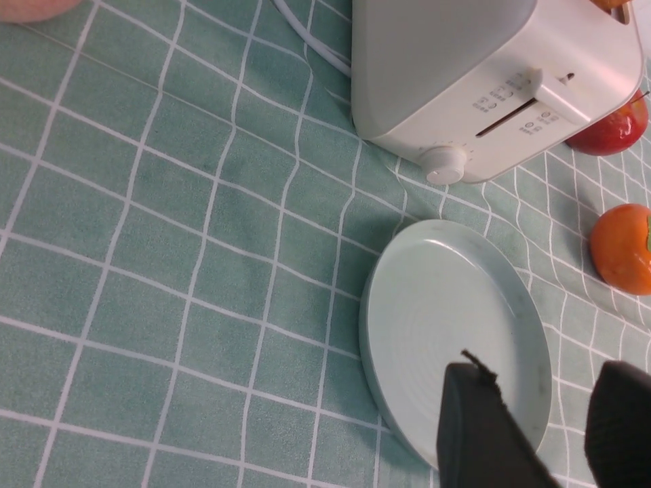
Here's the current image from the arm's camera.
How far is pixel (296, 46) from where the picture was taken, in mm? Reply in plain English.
Close to 459mm.
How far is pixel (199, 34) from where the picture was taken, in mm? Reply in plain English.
Close to 404mm.
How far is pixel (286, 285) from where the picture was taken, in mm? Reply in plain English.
Close to 392mm.
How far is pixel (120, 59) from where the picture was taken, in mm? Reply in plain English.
Close to 359mm.
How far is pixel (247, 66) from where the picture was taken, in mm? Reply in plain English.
Close to 423mm.
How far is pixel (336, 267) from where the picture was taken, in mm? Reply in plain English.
Close to 424mm.
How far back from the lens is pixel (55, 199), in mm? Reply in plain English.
Estimated at 310mm.
